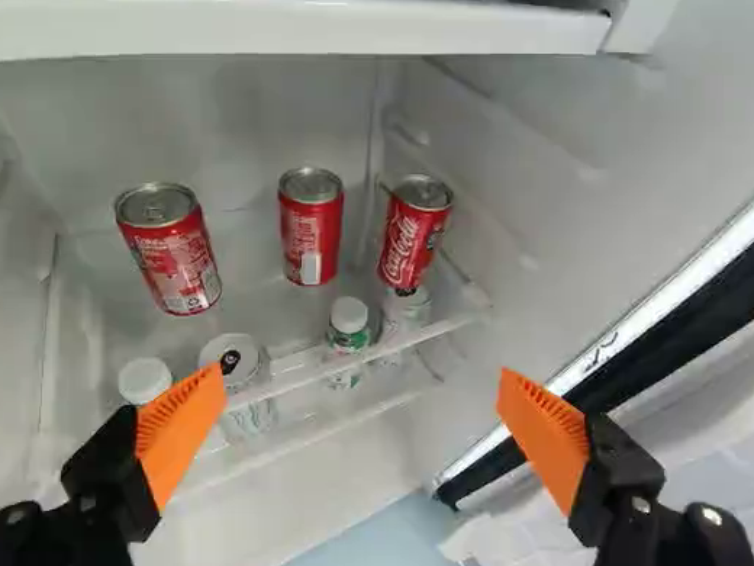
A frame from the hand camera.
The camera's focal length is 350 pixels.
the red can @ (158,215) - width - 0.057 m.
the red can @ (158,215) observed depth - 0.246 m.
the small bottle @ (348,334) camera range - 0.386 m.
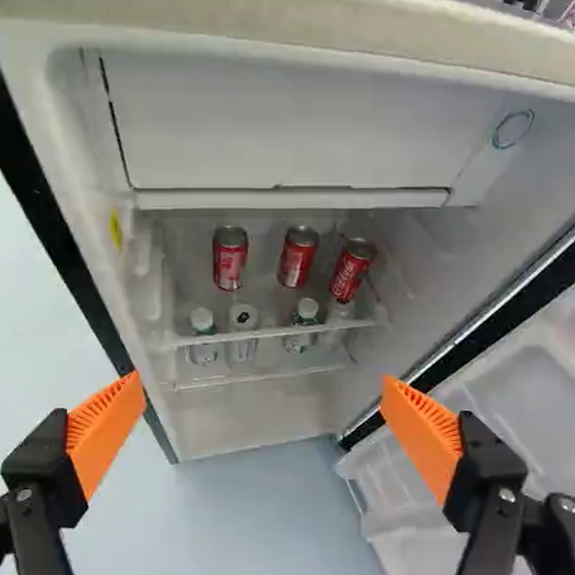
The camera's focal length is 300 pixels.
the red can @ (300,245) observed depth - 0.486 m.
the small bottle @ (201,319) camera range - 0.537 m.
